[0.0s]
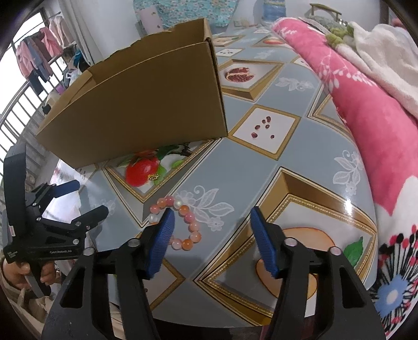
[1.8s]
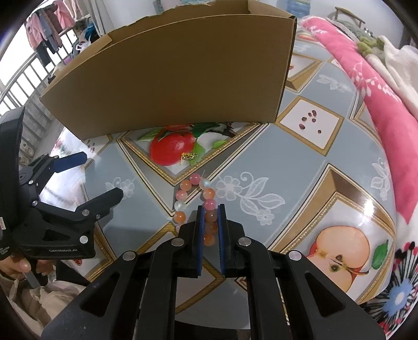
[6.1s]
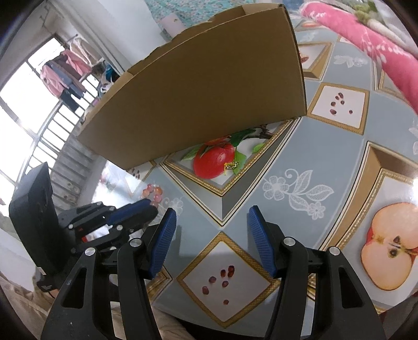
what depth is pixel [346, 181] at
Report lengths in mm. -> 93 millimeters
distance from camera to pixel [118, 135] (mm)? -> 173 millimeters
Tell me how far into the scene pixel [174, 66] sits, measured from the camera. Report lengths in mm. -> 101 millimeters
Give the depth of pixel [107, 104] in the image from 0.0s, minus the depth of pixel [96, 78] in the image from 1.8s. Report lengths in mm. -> 22 millimeters
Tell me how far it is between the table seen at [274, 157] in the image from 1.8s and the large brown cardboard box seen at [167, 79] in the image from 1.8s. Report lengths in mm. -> 115 millimeters
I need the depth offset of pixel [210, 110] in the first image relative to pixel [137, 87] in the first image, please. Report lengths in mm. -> 34 millimeters
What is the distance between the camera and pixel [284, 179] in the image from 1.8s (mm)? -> 129 millimeters
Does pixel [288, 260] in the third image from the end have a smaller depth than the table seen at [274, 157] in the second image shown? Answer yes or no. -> yes
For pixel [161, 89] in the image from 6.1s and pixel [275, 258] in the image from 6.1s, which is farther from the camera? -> pixel [161, 89] in the image from 6.1s
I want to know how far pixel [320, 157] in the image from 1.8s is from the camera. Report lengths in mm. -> 128 millimeters
